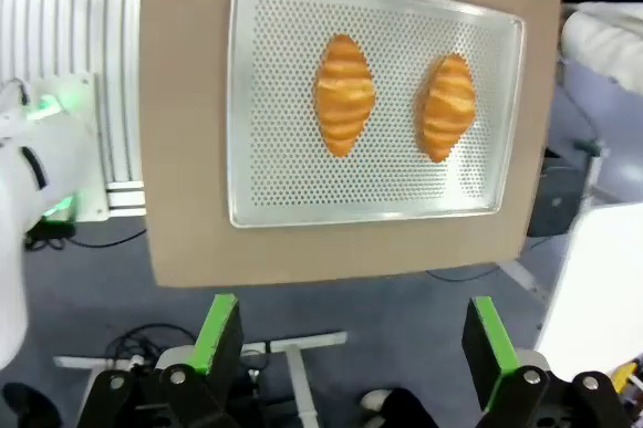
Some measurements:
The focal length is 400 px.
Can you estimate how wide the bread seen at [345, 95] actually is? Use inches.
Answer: 2.7
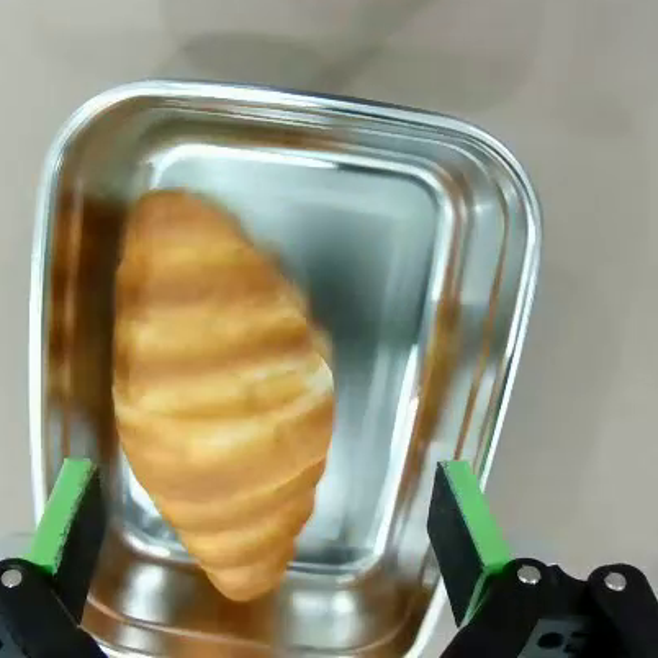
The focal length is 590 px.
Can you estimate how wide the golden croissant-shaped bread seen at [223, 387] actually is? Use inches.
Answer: 2.6
